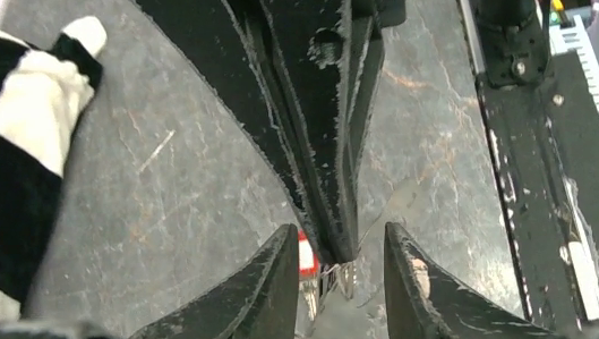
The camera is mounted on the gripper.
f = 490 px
Does point (119,13) appear closer to the camera than point (340,260) in this picture? Answer: No
Distance between point (16,96) and point (205,11) please
I need it in centimeters. Leave out the unit. Answer: 54.4
Is point (16,96) further back in the scene than point (205,11)? Answer: Yes
Is point (531,285) or is point (435,298) the farther one from the camera? Answer: point (531,285)
How far is point (142,248) from me, looking through this camera? I need it in centimeters. Leave out the unit. Answer: 56.4
Calculate the distance from point (119,13) to point (340,260). I need it in centimeters. Leave out the unit. Answer: 71.9
Estimate the distance that separates point (142,248) and point (435,298). I need it in centimeters. Leave out the unit. Answer: 52.1
